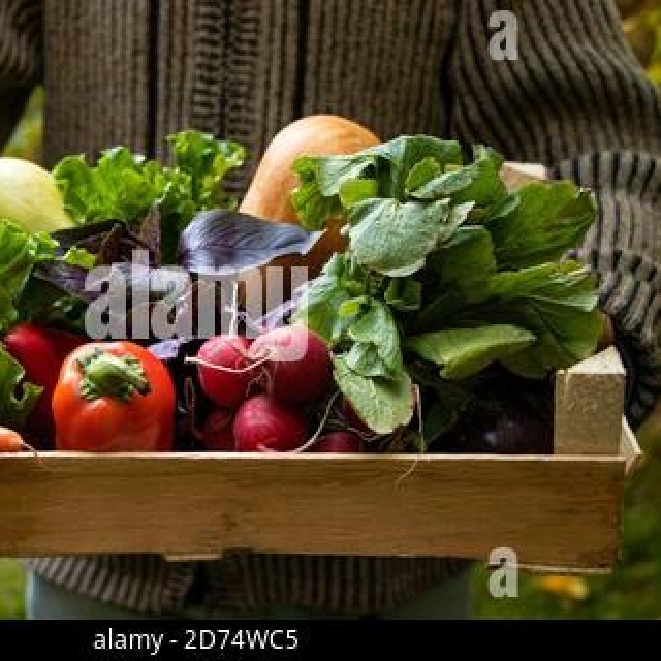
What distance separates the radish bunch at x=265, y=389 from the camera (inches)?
about 42.5 in
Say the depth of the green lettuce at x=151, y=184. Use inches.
about 47.1 in
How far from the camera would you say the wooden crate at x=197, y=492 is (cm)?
about 105.9 cm
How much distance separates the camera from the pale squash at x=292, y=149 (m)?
about 1.188 m
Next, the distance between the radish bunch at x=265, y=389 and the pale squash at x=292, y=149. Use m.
about 0.165 m
